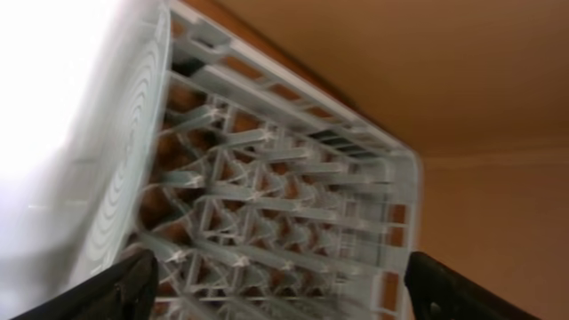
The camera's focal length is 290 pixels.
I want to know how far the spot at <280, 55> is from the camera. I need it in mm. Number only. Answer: 395
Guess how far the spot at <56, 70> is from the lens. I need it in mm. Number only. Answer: 220
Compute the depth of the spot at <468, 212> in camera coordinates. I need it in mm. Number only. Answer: 530
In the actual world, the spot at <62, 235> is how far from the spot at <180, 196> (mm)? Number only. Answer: 95
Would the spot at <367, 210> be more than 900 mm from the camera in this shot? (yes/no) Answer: no
